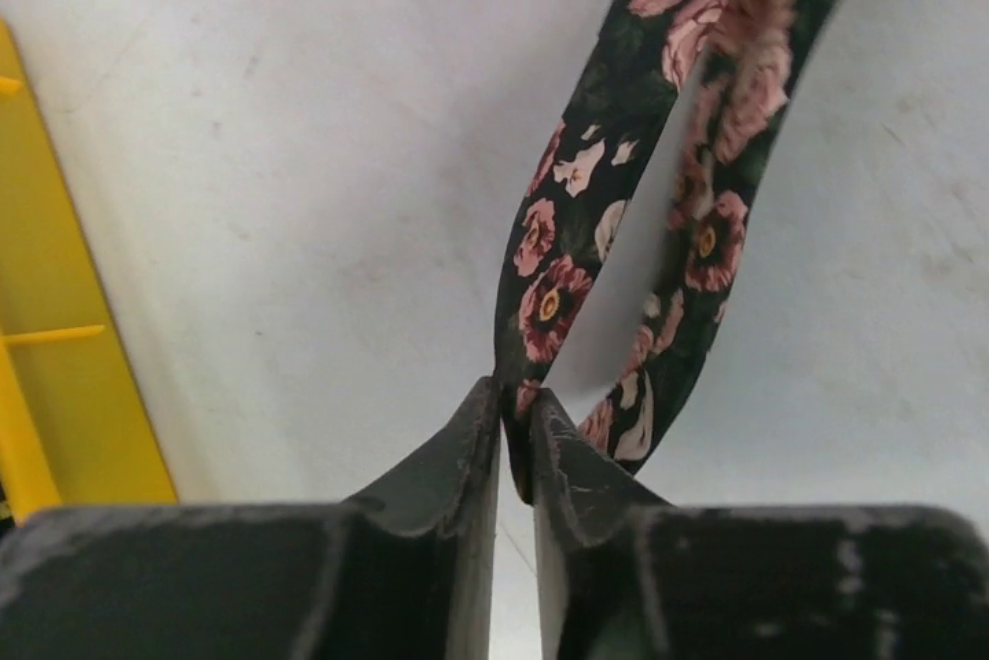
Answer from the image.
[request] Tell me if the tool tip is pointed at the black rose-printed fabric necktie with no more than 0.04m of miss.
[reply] no
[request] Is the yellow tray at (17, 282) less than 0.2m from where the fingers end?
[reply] no
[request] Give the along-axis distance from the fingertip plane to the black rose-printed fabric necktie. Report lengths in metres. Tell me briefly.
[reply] Approx. 0.06m.
